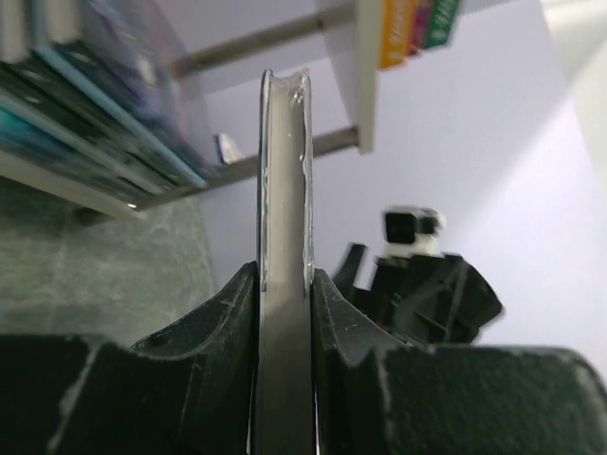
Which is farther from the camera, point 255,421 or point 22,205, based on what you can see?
point 22,205

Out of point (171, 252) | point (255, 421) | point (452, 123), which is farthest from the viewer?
point (452, 123)

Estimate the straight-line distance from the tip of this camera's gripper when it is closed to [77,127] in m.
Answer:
0.224

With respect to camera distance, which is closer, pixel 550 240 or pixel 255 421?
pixel 255 421

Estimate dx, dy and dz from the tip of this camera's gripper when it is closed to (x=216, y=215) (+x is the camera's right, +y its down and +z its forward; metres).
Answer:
(-0.194, -0.051, 0.719)

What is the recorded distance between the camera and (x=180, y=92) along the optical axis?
1.124 feet

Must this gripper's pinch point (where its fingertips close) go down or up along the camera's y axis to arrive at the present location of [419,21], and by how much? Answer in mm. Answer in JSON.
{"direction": "up", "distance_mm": 158}

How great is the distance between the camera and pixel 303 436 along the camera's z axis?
0.104 meters

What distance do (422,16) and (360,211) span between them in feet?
2.024

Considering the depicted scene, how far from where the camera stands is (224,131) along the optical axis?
0.912 m

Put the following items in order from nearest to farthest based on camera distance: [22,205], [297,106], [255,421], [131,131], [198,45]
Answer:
[255,421], [297,106], [131,131], [22,205], [198,45]

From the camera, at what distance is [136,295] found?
0.502m

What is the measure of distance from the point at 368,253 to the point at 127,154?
60.6 cm

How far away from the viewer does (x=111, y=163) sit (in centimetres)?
32.9

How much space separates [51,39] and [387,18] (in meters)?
0.198

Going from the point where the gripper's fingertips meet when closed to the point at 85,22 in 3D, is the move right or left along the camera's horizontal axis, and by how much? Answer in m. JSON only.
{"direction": "left", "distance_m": 0.120}

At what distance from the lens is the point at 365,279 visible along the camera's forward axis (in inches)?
32.65

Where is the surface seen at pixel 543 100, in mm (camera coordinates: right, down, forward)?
(552, -295, 838)

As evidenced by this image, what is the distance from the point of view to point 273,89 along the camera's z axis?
138mm

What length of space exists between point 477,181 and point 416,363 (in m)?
0.900

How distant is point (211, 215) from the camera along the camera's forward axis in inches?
34.23

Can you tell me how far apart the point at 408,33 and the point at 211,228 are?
0.691m

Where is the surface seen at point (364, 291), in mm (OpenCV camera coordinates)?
(70, 69, 418)

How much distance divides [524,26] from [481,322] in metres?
0.779

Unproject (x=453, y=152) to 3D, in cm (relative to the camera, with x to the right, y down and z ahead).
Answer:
(34.7, -17.8, 84.6)

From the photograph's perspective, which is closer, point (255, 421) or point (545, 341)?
point (255, 421)

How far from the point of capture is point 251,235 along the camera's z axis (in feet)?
2.811
